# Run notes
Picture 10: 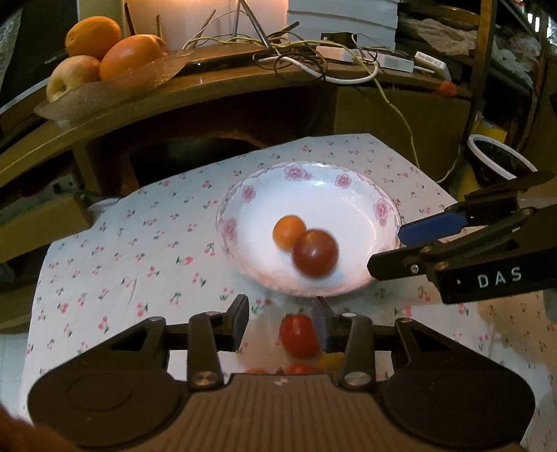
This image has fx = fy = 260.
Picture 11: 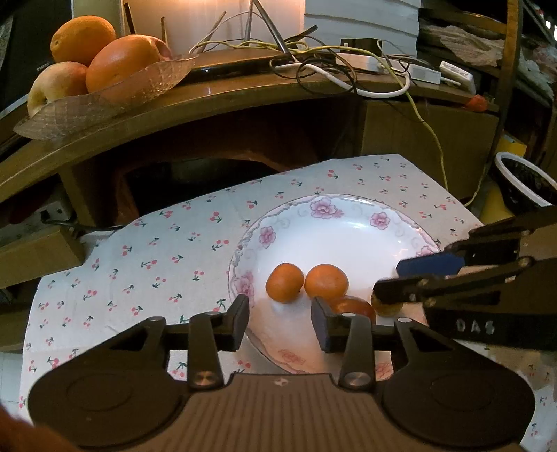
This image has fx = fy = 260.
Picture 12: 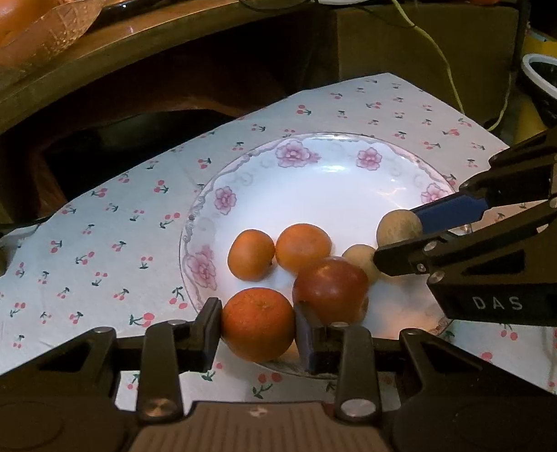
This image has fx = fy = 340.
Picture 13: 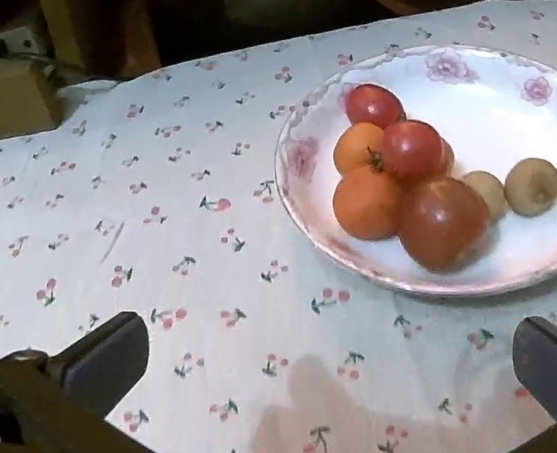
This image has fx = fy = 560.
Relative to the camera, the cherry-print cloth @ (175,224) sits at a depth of 31.0 cm.
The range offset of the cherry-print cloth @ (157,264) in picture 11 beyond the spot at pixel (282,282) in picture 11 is 5.3 cm.
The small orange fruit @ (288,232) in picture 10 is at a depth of 23.4 cm.
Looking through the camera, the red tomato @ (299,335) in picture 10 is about 17.7 cm away.
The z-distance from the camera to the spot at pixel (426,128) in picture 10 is 46.9 cm.
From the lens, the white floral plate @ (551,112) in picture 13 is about 29.0 cm away.
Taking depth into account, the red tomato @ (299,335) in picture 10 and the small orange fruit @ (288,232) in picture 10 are 9.5 cm apart.
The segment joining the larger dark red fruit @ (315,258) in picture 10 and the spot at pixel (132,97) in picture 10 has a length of 28.8 cm.
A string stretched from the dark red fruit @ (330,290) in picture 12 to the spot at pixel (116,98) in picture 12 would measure 31.3 cm.
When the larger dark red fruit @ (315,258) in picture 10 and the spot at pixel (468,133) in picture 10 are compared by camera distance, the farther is the spot at pixel (468,133) in picture 10.
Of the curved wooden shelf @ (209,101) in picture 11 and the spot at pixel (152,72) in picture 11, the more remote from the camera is the curved wooden shelf @ (209,101) in picture 11.
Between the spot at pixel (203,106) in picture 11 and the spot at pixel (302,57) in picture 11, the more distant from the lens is the spot at pixel (302,57) in picture 11.
